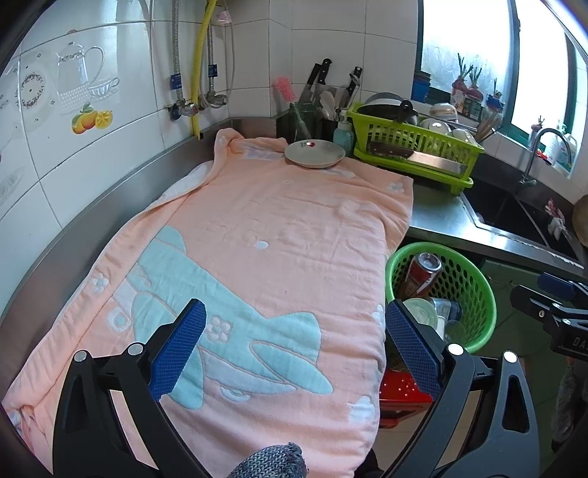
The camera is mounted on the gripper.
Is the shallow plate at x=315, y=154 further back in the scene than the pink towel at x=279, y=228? yes
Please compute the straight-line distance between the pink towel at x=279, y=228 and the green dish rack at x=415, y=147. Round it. about 0.45 m
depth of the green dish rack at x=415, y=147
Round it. about 0.54 m
